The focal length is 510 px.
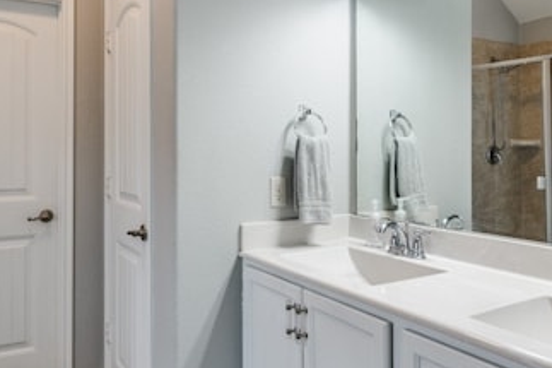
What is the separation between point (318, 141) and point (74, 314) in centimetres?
159

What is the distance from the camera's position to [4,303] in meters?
2.46

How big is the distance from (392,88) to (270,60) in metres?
0.51

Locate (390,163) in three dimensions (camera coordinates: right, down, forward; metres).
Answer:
(0.45, -0.08, 2.07)

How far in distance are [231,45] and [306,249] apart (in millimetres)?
805

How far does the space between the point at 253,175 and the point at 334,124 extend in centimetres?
45

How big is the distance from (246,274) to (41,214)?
50.4 inches

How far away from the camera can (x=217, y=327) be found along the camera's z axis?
1.85 meters

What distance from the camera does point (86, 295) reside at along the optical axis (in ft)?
8.53

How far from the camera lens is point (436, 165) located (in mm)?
1916

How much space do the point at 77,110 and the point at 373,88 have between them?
1.49 m

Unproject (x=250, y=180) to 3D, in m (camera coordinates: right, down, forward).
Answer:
(-0.10, -0.01, 1.90)

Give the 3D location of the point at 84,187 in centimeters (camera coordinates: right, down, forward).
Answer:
(-100, 2, 258)

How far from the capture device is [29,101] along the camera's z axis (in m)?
2.46

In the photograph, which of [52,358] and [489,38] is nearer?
[489,38]

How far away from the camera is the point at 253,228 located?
1.90 metres

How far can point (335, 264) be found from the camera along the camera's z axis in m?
1.88

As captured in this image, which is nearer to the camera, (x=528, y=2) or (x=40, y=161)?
(x=528, y=2)

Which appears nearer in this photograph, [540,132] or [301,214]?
[540,132]

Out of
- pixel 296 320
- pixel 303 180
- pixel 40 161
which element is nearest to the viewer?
pixel 296 320

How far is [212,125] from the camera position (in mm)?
1800

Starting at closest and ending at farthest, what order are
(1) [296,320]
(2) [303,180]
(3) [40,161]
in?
(1) [296,320] → (2) [303,180] → (3) [40,161]

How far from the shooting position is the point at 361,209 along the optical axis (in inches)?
85.0
